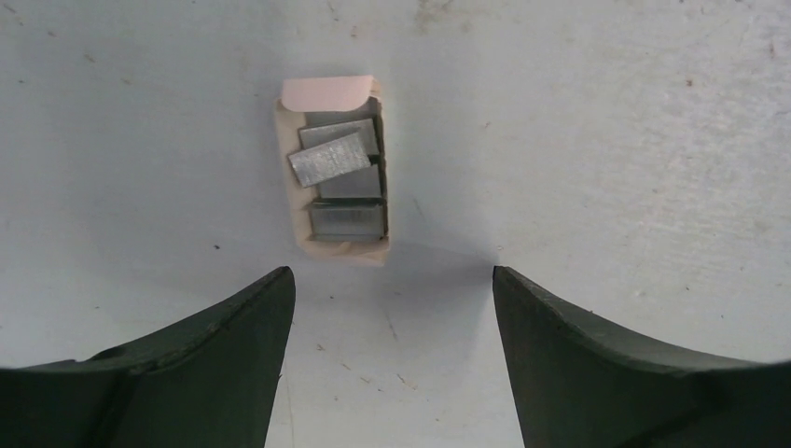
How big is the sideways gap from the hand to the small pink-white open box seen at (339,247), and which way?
Left by 2 centimeters.
